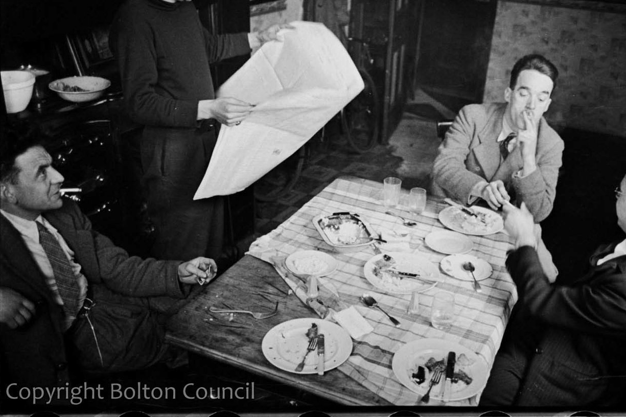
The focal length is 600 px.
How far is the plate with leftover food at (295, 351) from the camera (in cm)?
176.7
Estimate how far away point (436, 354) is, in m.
1.726
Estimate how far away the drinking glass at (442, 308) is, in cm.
183.4
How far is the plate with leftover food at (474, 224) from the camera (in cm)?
221.5
